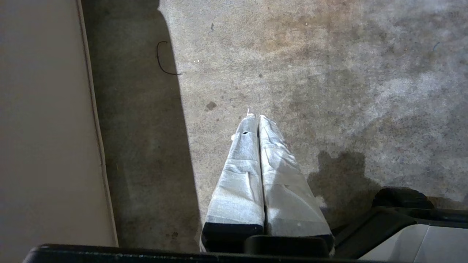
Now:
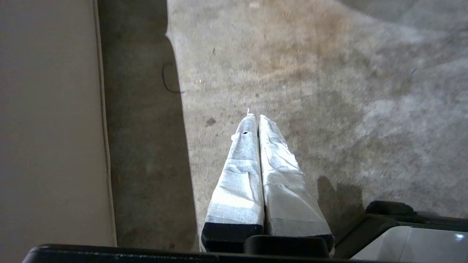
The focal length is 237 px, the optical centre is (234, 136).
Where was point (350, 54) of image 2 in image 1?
[364, 27]
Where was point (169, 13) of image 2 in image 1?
out of view
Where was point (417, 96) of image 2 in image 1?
[438, 73]
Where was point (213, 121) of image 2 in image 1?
[214, 105]
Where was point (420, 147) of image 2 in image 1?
[437, 129]
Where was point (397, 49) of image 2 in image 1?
[419, 19]
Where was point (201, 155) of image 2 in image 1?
[202, 141]
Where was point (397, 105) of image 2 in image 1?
[415, 84]
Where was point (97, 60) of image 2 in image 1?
[82, 42]
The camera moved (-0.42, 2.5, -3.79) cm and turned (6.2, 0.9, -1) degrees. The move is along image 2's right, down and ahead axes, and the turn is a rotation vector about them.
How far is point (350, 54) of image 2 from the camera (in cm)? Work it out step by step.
Same point in image 1: (364, 27)
Lens distortion: small
Without the rotation = (364, 27) rotated by (-6.2, -0.9, 1) degrees = (356, 60)
Disparity in x = 356 - 350 = 6 px, too small to triangulate
Depth by eye ~ 62.1 cm
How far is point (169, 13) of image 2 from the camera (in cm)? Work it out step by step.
Same point in image 1: out of view, so can't triangulate
Depth by eye ~ 64.7 cm
